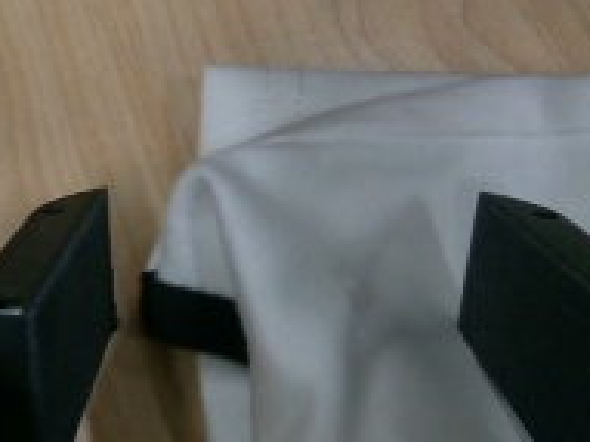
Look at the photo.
In this image, which is closer: the spot at pixel (29, 307) or the spot at pixel (109, 375)?
spot at pixel (29, 307)

Camera-to-spot at pixel (112, 378) range, in centimeters?
10.9

Camera-to-spot at pixel (146, 375) range, in centimeters?
11.0

